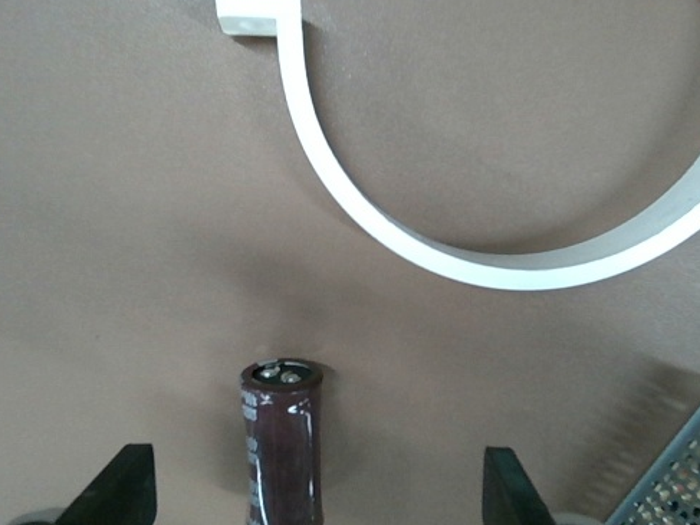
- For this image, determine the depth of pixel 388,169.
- Estimated at 0.197 m.
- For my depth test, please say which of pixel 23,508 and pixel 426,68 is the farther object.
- Farther: pixel 23,508
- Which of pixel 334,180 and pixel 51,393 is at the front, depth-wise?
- Going with pixel 334,180.
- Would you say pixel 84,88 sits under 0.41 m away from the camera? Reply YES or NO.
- YES
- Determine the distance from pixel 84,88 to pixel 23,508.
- Estimated: 0.171 m.
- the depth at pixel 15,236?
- Approximately 0.205 m.
